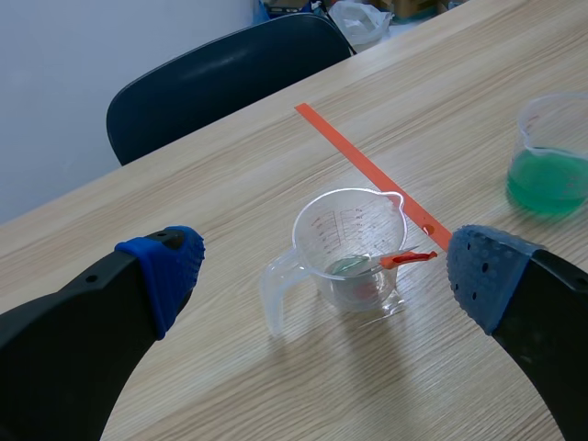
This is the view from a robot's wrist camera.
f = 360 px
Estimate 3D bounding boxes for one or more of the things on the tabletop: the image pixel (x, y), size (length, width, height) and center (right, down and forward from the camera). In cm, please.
1. clear plastic measuring cup: [336, 228], [12.9, 8.9, 8.6], [4.1, 4.7, 32.1] cm

